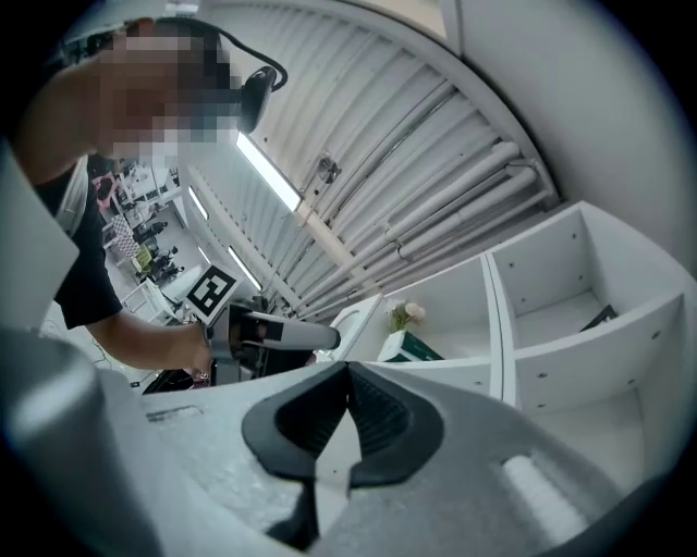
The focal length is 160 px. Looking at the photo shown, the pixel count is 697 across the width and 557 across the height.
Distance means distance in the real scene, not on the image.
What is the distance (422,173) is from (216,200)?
14.076 feet

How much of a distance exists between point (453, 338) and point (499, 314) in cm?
34.1

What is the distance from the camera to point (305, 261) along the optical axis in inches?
103.91

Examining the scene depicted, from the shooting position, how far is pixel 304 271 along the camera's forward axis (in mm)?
2816

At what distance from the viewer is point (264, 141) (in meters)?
1.592

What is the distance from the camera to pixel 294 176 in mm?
1727

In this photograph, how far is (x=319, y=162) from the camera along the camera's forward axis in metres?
1.055

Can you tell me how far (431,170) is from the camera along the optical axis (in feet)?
3.501

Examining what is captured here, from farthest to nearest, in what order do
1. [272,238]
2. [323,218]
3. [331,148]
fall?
[272,238] → [323,218] → [331,148]

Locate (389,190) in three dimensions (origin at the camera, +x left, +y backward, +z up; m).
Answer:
(-0.350, -1.345, 0.778)

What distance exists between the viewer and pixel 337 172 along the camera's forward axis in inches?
43.25

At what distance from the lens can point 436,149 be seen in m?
0.958

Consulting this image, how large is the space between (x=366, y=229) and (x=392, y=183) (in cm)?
53.7

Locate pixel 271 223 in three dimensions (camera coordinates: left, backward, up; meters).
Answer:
(1.298, -2.499, 0.904)

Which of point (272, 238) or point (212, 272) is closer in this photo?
point (212, 272)

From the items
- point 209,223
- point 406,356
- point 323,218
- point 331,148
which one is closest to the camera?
point 406,356

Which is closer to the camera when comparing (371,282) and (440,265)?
(440,265)

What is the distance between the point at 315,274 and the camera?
2707 millimetres

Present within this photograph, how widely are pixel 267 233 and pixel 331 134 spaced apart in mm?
2064

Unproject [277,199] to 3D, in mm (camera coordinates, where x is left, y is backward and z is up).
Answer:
(1043, -2110, 1124)

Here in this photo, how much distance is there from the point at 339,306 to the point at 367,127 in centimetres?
193.8

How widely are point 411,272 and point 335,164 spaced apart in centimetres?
101.4

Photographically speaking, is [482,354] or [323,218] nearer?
[482,354]
